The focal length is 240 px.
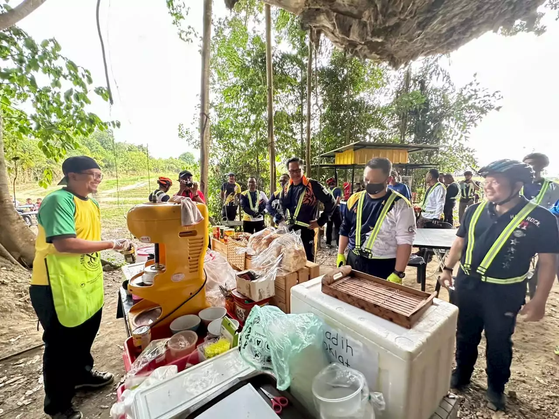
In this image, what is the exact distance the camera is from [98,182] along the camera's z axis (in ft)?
5.82

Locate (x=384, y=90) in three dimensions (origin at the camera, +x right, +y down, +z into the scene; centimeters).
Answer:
(446, -505, 1010)

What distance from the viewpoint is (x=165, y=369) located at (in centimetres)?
102

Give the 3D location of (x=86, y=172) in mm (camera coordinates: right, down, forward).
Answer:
(-1314, -254, 1626)

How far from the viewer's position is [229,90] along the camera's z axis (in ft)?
25.6

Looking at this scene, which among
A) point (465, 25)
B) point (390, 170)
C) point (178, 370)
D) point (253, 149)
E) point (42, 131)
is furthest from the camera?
point (253, 149)

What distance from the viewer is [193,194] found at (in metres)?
3.79

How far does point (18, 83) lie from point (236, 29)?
19.0ft

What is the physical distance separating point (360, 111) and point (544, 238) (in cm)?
908

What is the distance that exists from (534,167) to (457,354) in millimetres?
2681

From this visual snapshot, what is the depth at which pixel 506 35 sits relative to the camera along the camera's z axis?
182 inches

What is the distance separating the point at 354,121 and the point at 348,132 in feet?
1.64

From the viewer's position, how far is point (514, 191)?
154 cm

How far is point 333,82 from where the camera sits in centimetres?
909

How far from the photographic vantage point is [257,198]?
5.75 meters

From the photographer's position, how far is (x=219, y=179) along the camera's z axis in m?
8.76

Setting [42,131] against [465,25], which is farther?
[465,25]

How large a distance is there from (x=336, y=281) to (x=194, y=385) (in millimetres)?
675

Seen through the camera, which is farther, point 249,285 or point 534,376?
point 534,376

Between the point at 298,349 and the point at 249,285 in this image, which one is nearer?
the point at 298,349

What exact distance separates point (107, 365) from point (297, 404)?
248 cm

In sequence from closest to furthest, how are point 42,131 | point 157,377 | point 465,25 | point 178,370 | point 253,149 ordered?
1. point 157,377
2. point 178,370
3. point 42,131
4. point 465,25
5. point 253,149

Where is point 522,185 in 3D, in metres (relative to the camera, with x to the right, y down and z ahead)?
(1.56, -0.15, 1.54)
